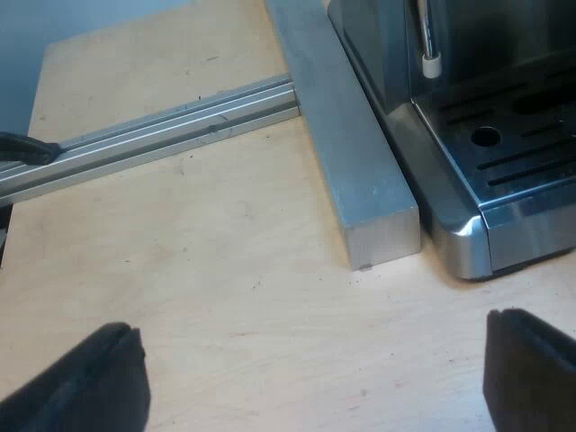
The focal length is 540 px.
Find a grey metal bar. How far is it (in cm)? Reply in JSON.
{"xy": [360, 171], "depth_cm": 38.0}
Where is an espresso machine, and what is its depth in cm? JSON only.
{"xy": [504, 180], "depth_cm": 34.2}
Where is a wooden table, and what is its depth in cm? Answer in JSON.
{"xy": [225, 297], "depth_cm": 39.4}
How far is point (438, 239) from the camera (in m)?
0.349
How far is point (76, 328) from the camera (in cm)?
40.4
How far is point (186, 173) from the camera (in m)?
0.488
